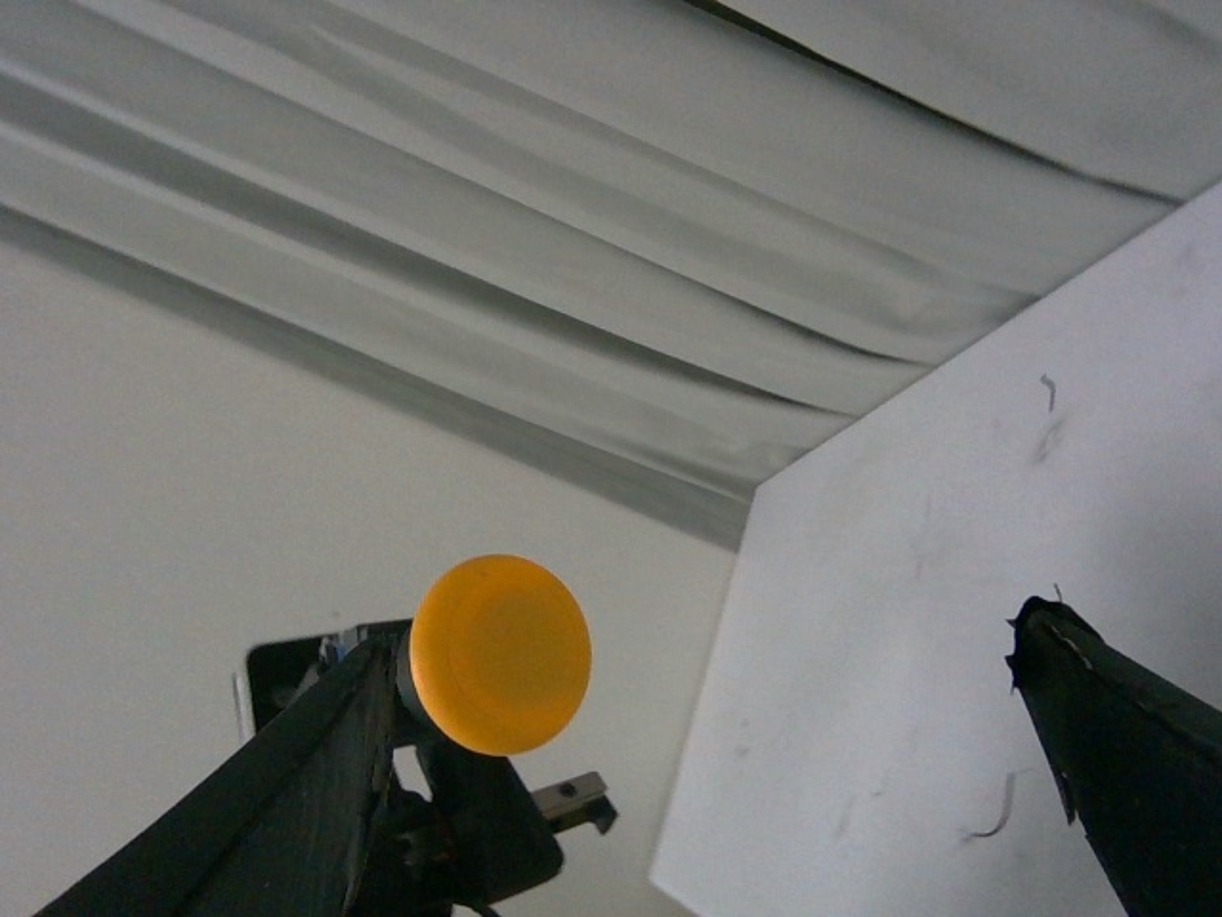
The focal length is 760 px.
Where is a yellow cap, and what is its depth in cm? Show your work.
Position in the image: (499, 644)
Edges: (500, 556), (500, 755)
Size in the image = 755 - 556 = 199 px
True size ≈ 3.7 cm
Depth = focal length × true size / size in the image = 760 × 3.7 / 199 = 14.1 cm
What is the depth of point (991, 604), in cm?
47.5
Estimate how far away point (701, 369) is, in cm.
73.5
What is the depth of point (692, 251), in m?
0.570
